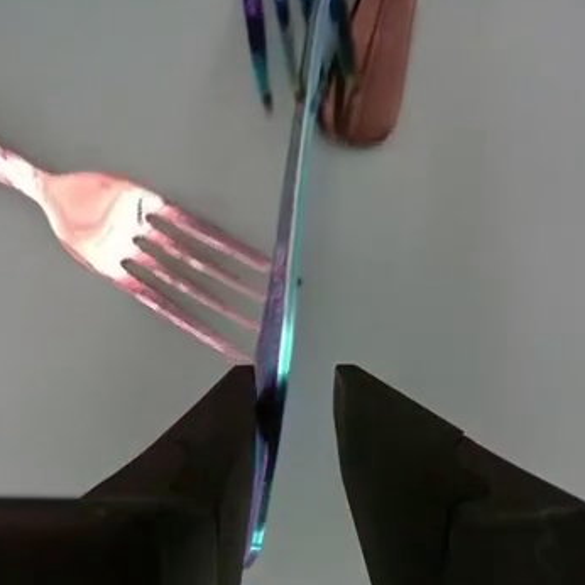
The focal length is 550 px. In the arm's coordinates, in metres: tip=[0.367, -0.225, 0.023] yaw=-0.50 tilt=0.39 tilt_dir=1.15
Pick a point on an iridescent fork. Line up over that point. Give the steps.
Iridescent fork: pixel (256, 22)
Going straight down, the gripper lands at: (286, 373)
Error right in the image ≈ -0.007 m
Error up in the image ≈ 0.086 m
Image right, in the arm's axes = (cos(yaw), sin(yaw)) = (cos(-0.50), sin(-0.50)) = (0.878, -0.479)
Image up, in the arm's axes = (-sin(yaw), cos(yaw)) = (0.479, 0.878)
Move = error right * image right + error up * image up = -0.007 * (0.878, -0.479) + 0.086 * (0.479, 0.878) = (0.035, 0.079) m
New position = tip + move = (0.367, -0.225) + (0.035, 0.079) = (0.402, -0.146) m
Distance to move = sqrt(0.035^2 + 0.079^2) = 0.086 m
Lined up before the move (within 0.02 m)? 0.086 >= 0.02, so no
